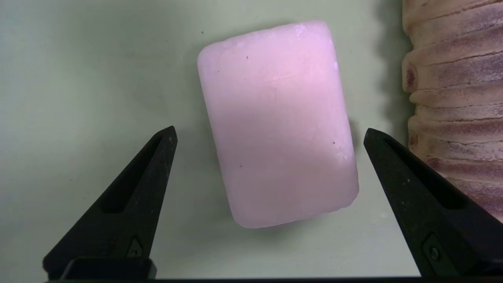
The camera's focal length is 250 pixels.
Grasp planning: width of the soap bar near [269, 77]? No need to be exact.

6 cm

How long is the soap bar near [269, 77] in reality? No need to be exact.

8 cm

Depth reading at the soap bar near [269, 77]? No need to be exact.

11 cm

